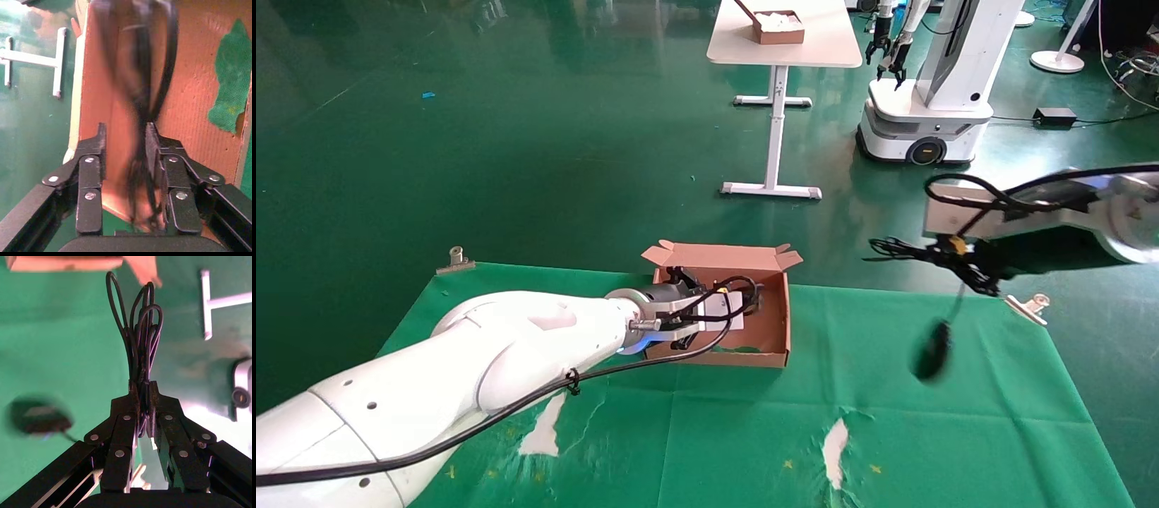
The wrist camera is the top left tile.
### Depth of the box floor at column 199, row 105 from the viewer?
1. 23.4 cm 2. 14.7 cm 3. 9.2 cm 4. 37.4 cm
1

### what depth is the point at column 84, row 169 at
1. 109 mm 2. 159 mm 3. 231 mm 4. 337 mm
1

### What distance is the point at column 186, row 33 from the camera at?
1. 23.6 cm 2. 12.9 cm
1

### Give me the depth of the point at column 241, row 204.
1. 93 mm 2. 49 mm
1

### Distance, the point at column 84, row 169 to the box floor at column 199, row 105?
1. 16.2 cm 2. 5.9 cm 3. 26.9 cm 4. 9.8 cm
1

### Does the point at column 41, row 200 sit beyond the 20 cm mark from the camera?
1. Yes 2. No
2

